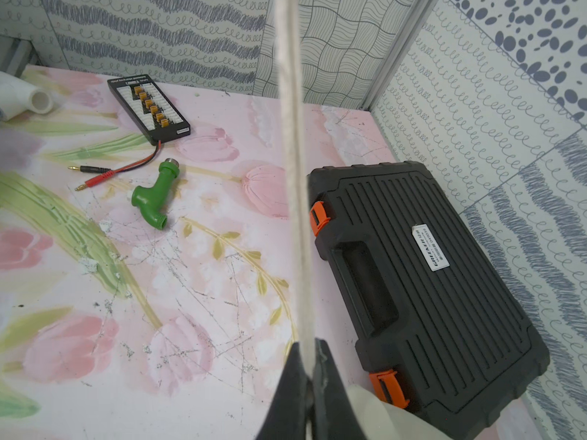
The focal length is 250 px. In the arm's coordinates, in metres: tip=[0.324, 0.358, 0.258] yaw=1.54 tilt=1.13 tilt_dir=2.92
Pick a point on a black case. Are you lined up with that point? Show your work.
Black case: at (443, 326)
Spot straight below the gripper: (228, 388)
Error right in the image ≈ 0.250 m
Error up in the image ≈ 0.067 m
Image right, in the arm's axes = (cos(yaw), sin(yaw)) = (cos(1.54), sin(1.54)) = (0.031, 1.000)
Image up, in the arm's axes = (-sin(yaw), cos(yaw)) = (-1.000, 0.031)
Move = error right × image right + error up × image up = 0.250 × (0.031, 1.000) + 0.067 × (-1.000, 0.031) = (-0.059, 0.252) m
New position = tip + move = (0.324, 0.358) + (-0.059, 0.252) = (0.265, 0.610) m
Distance to move = √((-0.059)² + 0.252²) = 0.259 m
Lined up (within 0.02 m)? 0.259 ≥ 0.02, so no
